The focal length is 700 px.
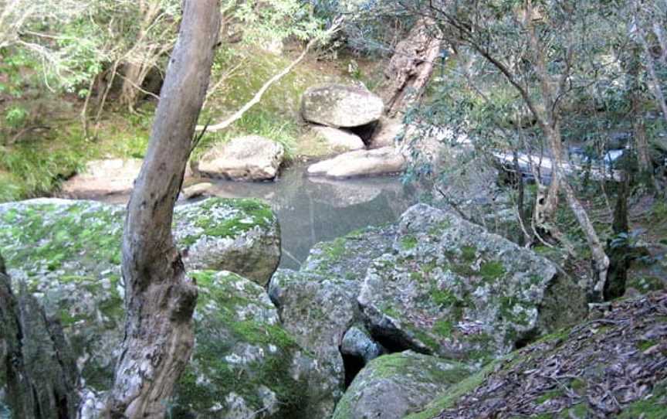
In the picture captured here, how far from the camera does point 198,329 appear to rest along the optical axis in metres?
4.19

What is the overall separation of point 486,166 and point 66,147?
10.9m

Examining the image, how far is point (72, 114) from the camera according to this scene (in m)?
18.0

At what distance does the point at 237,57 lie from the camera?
20547 millimetres

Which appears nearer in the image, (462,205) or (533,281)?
(533,281)

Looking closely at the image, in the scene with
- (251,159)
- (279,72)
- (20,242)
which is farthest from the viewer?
(279,72)

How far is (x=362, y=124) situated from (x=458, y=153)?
423 inches

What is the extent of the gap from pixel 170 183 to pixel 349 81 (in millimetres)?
22201

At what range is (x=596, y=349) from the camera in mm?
2697

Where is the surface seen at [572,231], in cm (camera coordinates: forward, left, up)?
(882, -303, -28)

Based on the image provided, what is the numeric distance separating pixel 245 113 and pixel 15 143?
22.3 ft

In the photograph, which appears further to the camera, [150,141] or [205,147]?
[205,147]

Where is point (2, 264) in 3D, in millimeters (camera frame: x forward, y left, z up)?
(3055, 1451, -239)

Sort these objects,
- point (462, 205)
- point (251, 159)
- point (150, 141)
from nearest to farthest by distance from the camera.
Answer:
point (150, 141)
point (462, 205)
point (251, 159)

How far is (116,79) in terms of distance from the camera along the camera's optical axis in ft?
63.7

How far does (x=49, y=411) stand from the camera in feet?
9.68

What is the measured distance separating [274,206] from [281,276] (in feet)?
30.7

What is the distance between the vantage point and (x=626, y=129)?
9.88 meters

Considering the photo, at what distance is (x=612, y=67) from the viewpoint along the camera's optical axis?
927 centimetres

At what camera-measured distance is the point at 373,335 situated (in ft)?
18.9

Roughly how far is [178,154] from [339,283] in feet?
13.3

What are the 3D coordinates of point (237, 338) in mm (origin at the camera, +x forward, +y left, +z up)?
(4270, 589, -788)

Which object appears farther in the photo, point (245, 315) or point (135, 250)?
point (245, 315)
